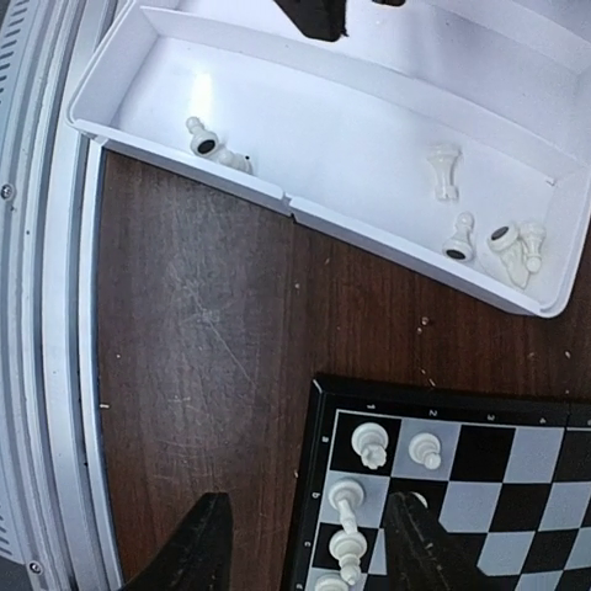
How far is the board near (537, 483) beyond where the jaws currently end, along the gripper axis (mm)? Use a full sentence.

Only counting the approach direction, the board near (537, 483) is forward of the fingertip plane by 68 mm.

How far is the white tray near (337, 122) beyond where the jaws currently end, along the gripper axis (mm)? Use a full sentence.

Only counting the approach direction, the white tray near (337, 122) is forward of the fingertip plane by 168 mm.

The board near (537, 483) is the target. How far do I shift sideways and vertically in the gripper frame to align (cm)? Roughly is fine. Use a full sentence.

The in-plane displacement from the gripper axis to the board near (537, 483) amounts to 13 cm to the right and 8 cm down.

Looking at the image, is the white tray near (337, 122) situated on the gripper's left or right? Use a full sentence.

The white tray near (337, 122) lies to the gripper's right.

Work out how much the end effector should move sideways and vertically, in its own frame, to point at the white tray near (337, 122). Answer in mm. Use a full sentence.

In the gripper's frame, pointing the fingers straight at the white tray near (337, 122) calls for a shift of 17 mm to the right and 86 mm up.

